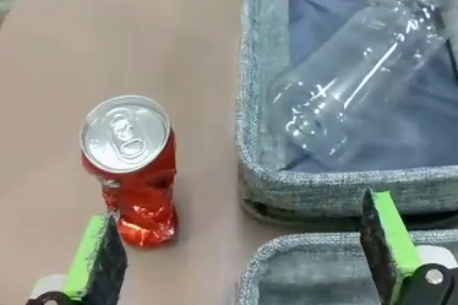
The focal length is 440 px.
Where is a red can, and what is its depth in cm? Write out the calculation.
Pixel: (127, 139)
Endpoints: (90, 171), (176, 170)
Apparent size = √((176 - 90)² + (171 - 170)²) = 86 px
True size ≈ 4.9 cm
Distance = focal length · true size / apparent size = 440 · 4.9 / 86 = 25.1 cm
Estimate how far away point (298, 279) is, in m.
0.245
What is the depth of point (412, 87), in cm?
37.1
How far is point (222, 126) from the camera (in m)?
0.379
